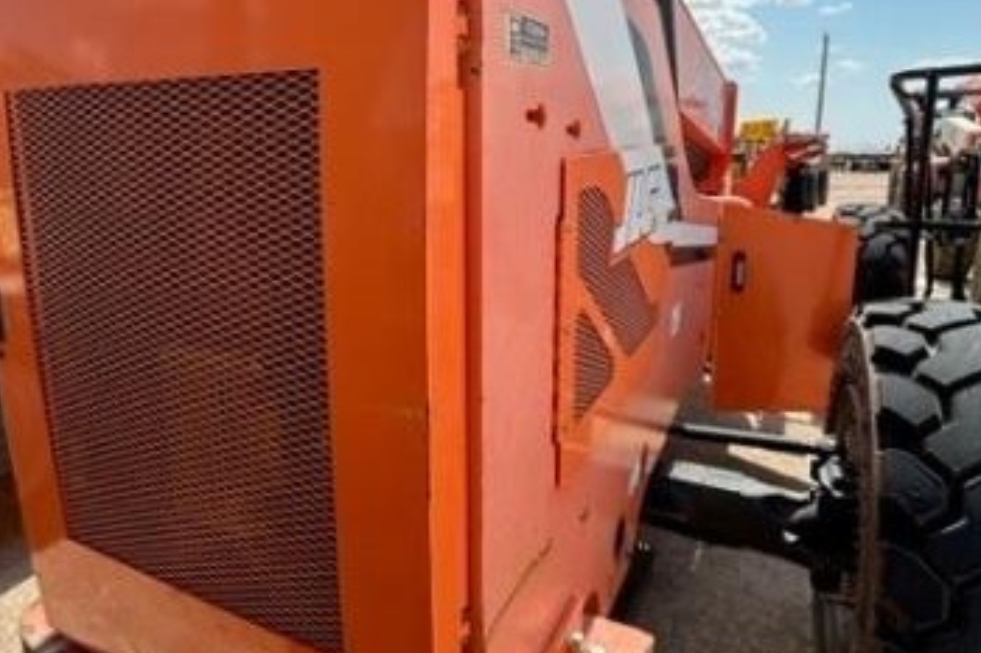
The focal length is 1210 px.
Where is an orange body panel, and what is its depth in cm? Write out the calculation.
Pixel: (780, 309)
Endpoints: (766, 407), (791, 217)
Span in pixels = √((791 − 766)² + (407 − 217)²) = 192 px
Real span ≈ 54.4 cm
Depth = focal length × real span ÷ span in pixels = 1210 × 54.4 ÷ 192 = 342.8 cm
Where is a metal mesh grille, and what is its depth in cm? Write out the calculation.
Pixel: (189, 332)
Endpoints: (138, 85), (239, 612)
Span in pixels = √((239 − 138)² + (612 − 85)²) = 537 px
Real span ≈ 80.5 cm
Depth = focal length × real span ÷ span in pixels = 1210 × 80.5 ÷ 537 = 181.4 cm
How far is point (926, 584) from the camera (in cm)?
207.6
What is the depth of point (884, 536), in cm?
212.5
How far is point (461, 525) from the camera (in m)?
1.709
